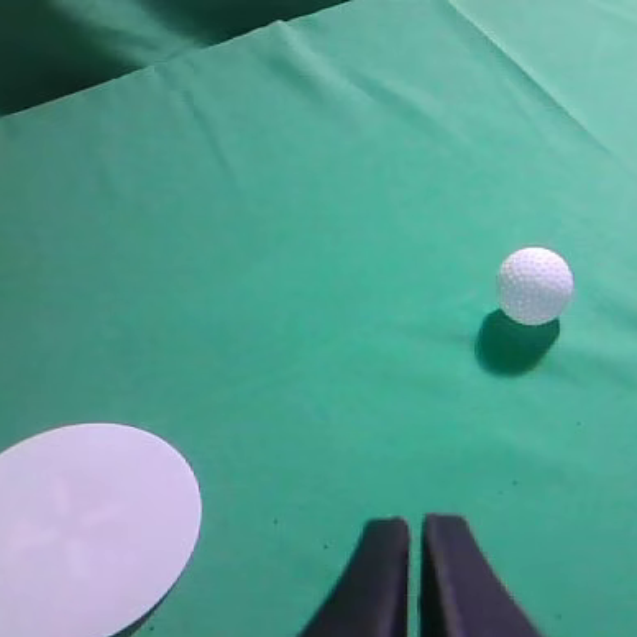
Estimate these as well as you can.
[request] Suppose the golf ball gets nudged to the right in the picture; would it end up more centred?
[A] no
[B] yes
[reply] [A] no
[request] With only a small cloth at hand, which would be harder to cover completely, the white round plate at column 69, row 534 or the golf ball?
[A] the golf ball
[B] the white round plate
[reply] [B] the white round plate
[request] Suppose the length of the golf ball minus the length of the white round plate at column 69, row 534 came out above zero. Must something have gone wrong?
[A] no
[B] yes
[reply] [B] yes
